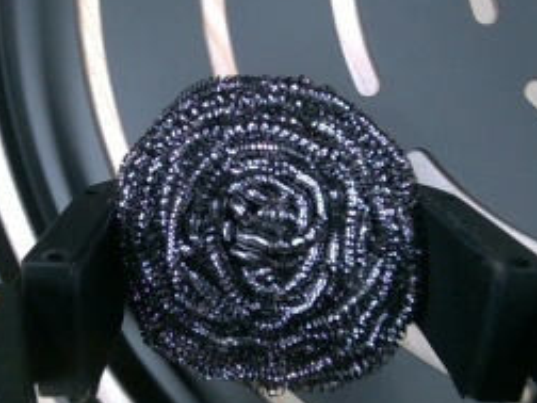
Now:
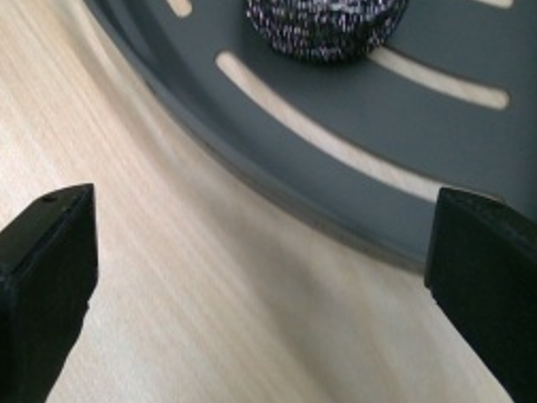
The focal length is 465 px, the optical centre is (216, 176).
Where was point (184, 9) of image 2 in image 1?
hidden
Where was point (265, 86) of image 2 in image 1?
hidden
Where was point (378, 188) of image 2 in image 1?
out of view
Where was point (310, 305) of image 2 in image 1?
out of view
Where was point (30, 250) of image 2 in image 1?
on the gripper
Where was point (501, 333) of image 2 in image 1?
on the gripper
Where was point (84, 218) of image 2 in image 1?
on the gripper
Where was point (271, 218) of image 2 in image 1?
out of view
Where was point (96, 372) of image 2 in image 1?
out of view
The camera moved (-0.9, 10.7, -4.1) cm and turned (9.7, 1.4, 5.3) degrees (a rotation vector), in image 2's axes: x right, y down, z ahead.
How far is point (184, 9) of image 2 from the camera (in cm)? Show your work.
Match in image 1: hidden, so can't triangulate
Estimated depth: about 18.5 cm
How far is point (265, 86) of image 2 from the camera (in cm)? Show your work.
Match in image 1: hidden, so can't triangulate
Estimated depth: about 17.8 cm
